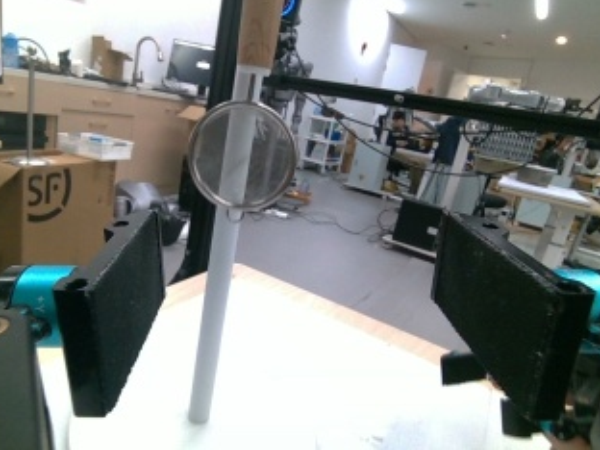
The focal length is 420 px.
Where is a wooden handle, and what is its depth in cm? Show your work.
Position in the image: (254, 50)
Edges: (240, 25), (278, 29)
Size in the image = √((278 - 240)² + (29 - 25)²) = 38 px
Real size ≈ 2.4 cm
Distance = focal length · real size / size in the image = 420 · 2.4 / 38 = 26.5 cm
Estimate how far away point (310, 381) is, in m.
0.459
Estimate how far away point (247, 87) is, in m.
0.262
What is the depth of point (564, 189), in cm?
298.6
